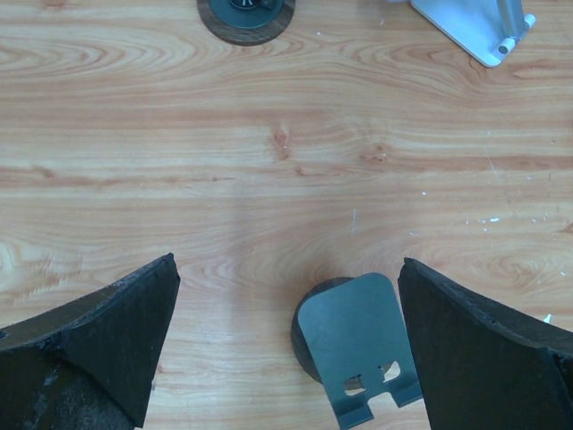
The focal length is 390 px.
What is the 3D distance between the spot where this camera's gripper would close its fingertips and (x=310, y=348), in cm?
13.2

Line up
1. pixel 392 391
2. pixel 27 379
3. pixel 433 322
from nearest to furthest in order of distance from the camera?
pixel 27 379, pixel 433 322, pixel 392 391

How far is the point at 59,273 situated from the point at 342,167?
265 millimetres

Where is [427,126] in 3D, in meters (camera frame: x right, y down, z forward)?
(0.134, -0.084, 0.365)

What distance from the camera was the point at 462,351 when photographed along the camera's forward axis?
0.313 feet

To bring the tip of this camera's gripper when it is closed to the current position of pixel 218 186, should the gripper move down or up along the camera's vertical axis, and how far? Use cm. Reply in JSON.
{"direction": "up", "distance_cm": 4.4}

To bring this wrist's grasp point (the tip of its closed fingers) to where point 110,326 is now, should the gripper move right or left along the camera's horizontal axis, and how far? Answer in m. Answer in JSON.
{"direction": "left", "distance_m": 0.042}

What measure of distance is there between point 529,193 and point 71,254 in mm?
419

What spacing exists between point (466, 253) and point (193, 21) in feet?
1.10

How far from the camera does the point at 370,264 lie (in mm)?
343

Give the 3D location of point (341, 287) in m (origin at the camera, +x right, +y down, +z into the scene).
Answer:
(0.036, 0.047, 0.252)

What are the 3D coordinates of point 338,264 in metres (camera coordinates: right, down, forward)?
(0.046, 0.044, 0.342)

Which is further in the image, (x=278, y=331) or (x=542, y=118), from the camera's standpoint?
(x=542, y=118)

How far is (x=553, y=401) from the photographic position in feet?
0.21

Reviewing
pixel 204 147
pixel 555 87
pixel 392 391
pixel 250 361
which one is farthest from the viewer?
pixel 555 87

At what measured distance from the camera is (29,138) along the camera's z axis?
34.8cm

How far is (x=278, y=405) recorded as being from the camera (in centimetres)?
32.2

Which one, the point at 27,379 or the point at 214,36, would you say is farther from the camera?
the point at 214,36

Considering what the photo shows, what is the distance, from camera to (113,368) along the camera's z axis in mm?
94

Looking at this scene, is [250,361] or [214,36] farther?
[214,36]

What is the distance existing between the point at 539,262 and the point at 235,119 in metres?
0.31

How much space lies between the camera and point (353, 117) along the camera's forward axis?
14.30 inches

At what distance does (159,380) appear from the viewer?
0.32 metres

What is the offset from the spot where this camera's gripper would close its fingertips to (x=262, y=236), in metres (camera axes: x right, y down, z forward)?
(-0.021, 0.000, 0.194)

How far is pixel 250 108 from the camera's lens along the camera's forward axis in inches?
14.19

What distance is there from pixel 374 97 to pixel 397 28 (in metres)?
0.08

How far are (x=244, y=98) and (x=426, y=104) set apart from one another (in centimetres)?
17.3
